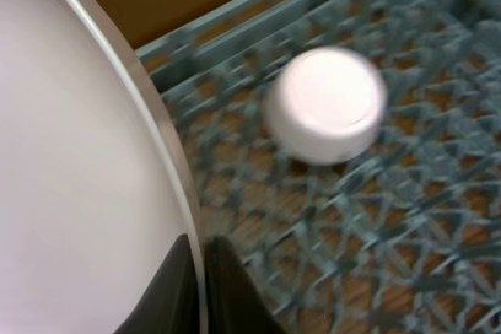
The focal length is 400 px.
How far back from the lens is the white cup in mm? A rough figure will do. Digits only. 377
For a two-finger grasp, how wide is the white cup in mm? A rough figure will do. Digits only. 120
